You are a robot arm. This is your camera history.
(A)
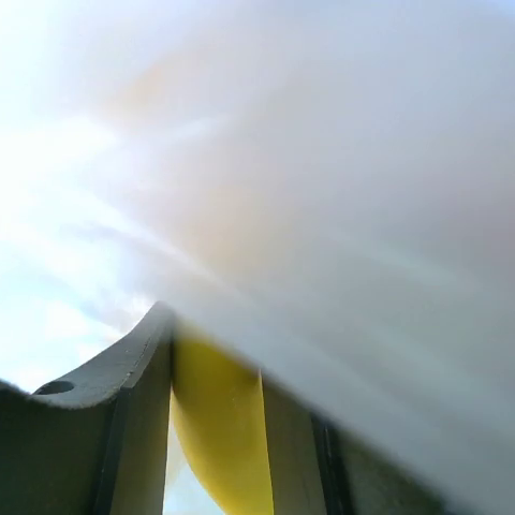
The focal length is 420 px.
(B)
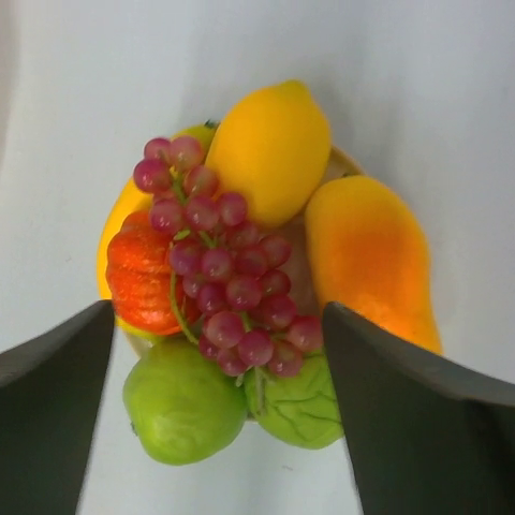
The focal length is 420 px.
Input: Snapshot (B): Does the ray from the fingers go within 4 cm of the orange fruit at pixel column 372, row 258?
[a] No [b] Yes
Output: a
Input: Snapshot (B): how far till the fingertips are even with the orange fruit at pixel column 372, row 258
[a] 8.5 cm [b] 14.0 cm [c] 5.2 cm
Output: c
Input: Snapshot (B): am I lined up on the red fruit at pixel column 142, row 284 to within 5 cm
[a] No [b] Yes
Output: a
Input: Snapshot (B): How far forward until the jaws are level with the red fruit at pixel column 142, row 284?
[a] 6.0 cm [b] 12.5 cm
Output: a
